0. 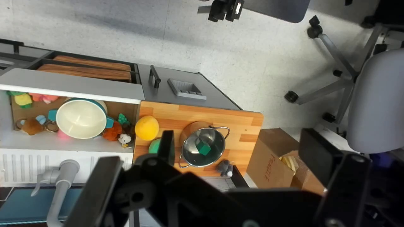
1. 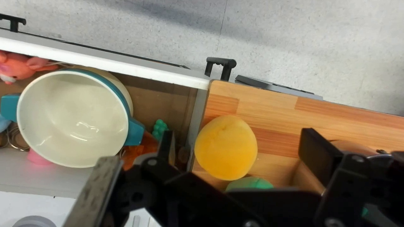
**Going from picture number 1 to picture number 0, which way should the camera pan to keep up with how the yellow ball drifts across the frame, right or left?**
left

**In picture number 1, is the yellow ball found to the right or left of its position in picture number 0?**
right

